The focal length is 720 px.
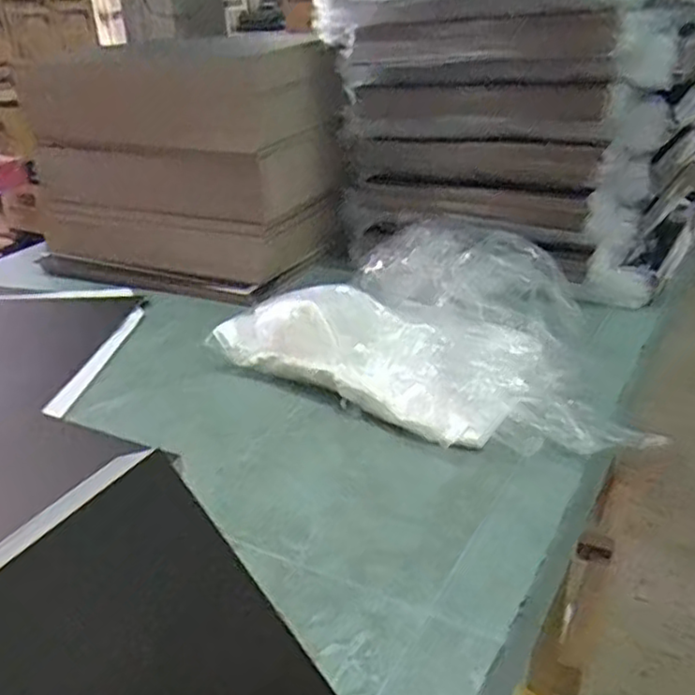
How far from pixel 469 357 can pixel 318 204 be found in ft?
1.785

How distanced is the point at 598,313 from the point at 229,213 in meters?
0.618

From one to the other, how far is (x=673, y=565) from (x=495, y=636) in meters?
1.454

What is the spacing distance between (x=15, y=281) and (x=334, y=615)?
1.033 meters

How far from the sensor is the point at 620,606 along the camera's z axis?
5.590ft

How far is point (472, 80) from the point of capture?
40.04 inches

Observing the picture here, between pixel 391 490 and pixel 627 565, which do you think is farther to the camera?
pixel 627 565

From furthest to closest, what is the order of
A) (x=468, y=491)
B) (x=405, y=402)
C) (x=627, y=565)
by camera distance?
1. (x=627, y=565)
2. (x=405, y=402)
3. (x=468, y=491)

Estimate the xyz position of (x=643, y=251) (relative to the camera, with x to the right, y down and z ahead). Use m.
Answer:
(0.454, -0.148, 1.113)

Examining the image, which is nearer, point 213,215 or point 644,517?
point 213,215

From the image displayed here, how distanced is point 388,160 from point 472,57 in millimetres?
226

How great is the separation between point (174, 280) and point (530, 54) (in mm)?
675

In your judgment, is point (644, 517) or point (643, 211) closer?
point (643, 211)

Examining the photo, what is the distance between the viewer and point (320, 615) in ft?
1.950

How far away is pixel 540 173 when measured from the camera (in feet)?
3.457

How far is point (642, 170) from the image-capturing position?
1027mm

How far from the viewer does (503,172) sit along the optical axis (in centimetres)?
108.1

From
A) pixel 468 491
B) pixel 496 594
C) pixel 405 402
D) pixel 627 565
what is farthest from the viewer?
pixel 627 565

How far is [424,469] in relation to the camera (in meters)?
0.754

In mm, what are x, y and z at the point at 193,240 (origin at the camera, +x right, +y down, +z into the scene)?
(-273, -190, 1285)

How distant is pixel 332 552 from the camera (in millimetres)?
664

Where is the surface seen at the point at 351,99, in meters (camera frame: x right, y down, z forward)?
(0.007, -0.394, 1.150)

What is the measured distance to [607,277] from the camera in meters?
1.081
